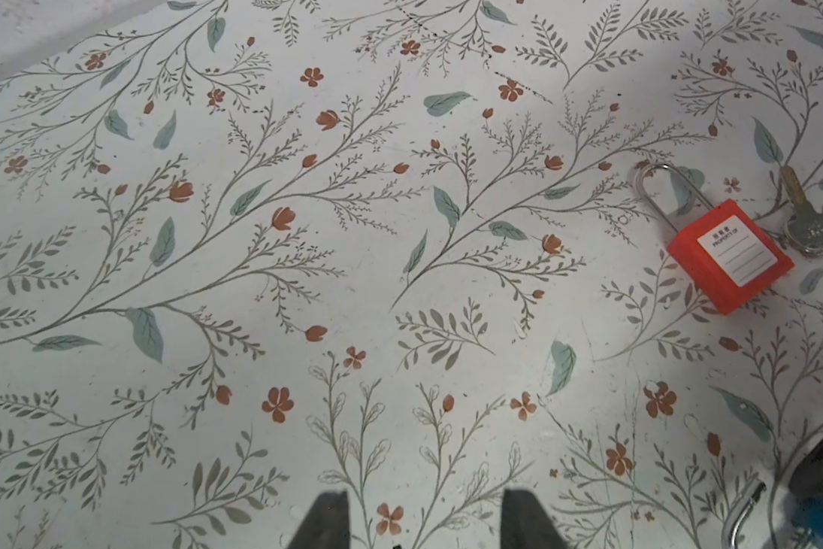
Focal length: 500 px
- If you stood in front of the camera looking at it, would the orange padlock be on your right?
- no
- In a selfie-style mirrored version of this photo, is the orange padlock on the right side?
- no
